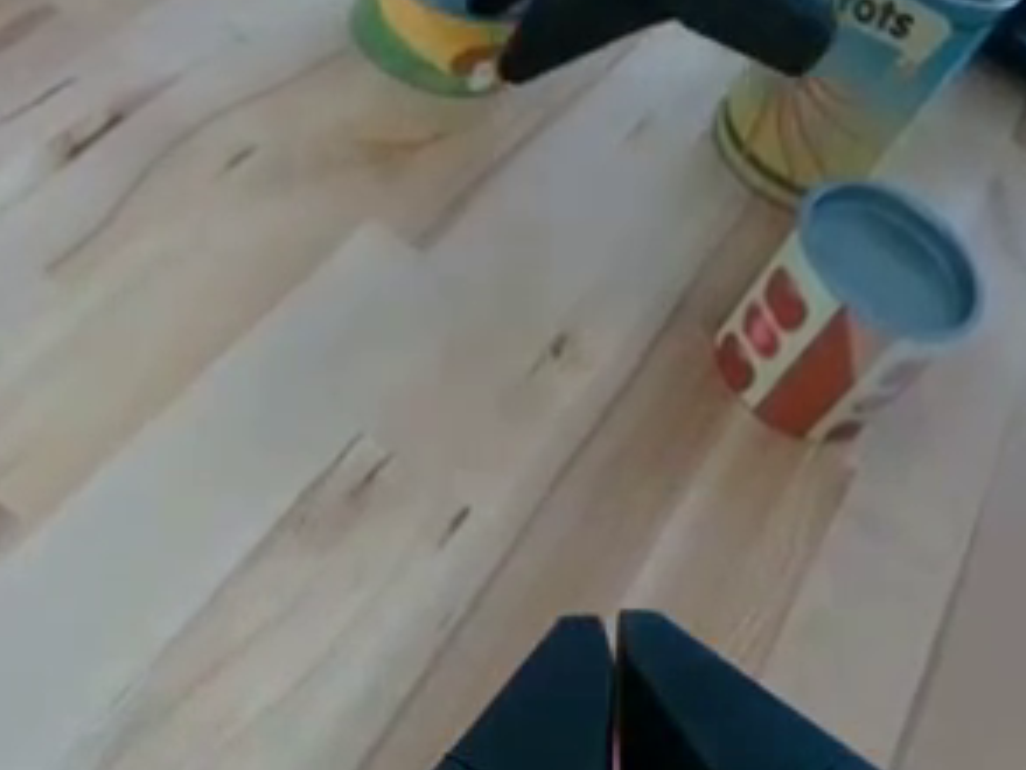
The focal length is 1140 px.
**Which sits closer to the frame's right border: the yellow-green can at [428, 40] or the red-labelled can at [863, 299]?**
the red-labelled can

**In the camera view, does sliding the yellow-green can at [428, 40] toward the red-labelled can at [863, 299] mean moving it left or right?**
right

